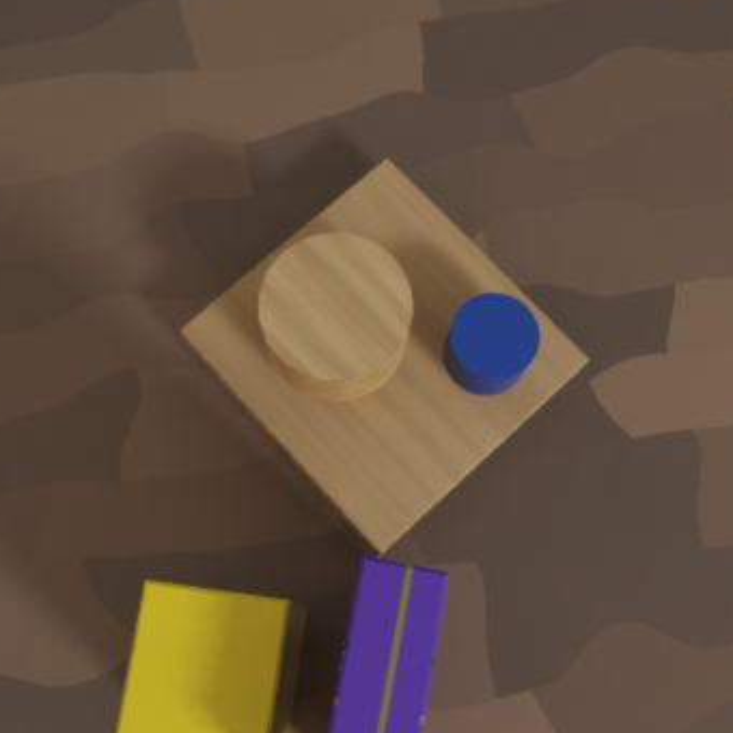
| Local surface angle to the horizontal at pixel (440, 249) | 0 degrees |
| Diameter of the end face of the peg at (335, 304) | 45 millimeters |
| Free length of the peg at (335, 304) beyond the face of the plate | 27 millimeters |
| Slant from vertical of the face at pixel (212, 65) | 90 degrees |
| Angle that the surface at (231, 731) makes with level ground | 0 degrees |
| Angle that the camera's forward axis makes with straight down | 15 degrees |
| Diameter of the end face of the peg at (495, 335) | 27 millimeters |
